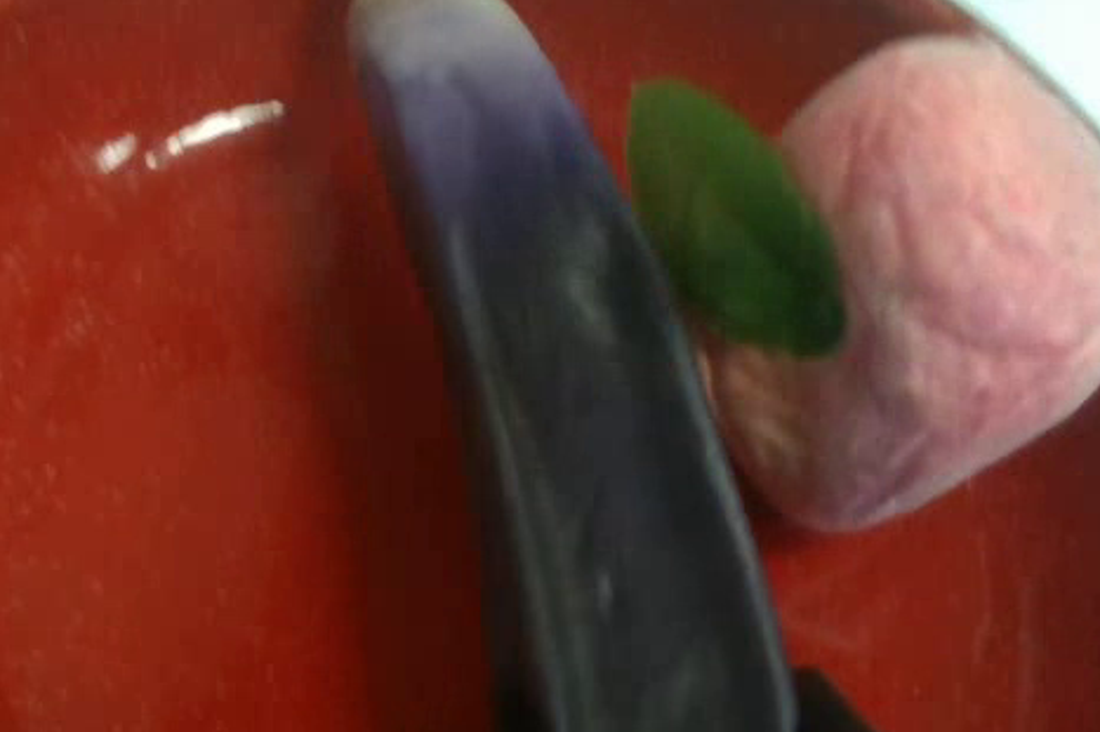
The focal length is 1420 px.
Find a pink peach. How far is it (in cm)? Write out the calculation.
Location: (957, 293)
Edges: (787, 128), (1026, 447)
Size in pixels = √((1026 - 787)² + (447 - 128)²) = 399 px
Real size ≈ 6.0 cm
Depth = focal length × real size / size in pixels = 1420 × 6.0 / 399 = 21.4 cm
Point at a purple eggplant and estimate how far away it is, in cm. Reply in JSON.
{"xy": [597, 516], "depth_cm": 17.1}
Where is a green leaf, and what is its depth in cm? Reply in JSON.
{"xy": [736, 213], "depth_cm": 21.5}
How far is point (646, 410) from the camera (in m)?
0.177
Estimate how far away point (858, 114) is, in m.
0.208
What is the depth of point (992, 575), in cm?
25.2
